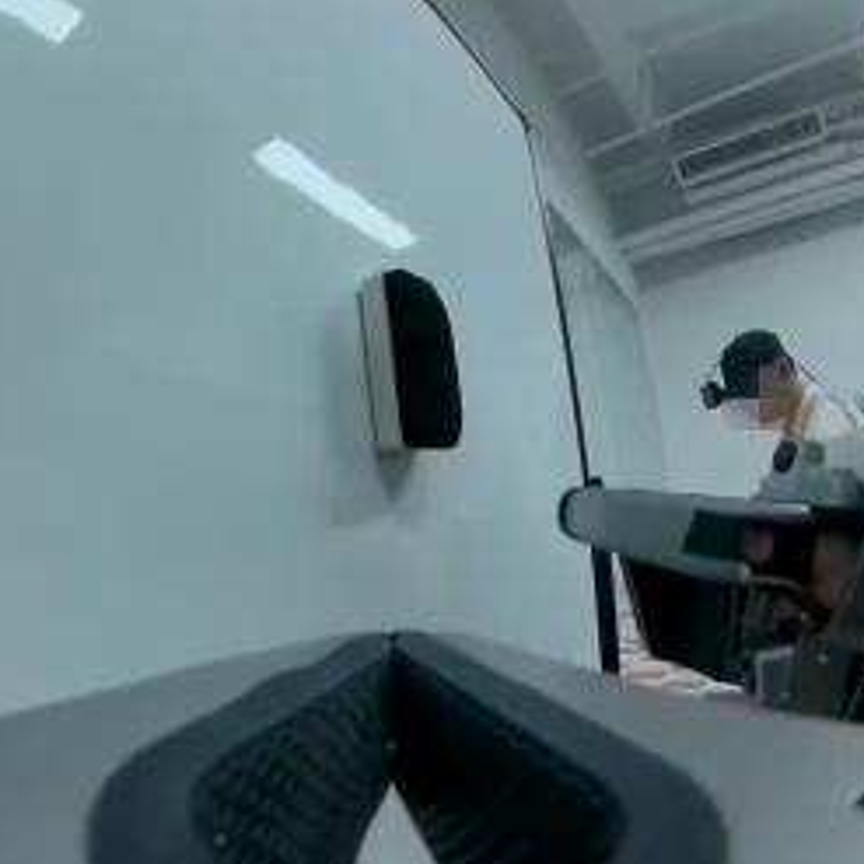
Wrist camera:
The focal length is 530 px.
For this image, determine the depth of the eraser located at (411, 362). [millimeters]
The depth is 297 mm.
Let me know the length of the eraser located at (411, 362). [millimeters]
108 mm end to end.
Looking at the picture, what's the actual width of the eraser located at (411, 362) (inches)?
2.2 in wide.
